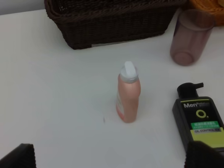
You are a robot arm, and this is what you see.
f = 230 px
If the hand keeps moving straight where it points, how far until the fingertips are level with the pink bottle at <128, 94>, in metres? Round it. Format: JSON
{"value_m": 0.22}

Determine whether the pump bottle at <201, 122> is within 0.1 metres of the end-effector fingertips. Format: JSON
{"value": false}

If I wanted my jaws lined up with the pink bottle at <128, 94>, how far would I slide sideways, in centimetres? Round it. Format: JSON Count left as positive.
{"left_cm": -4}

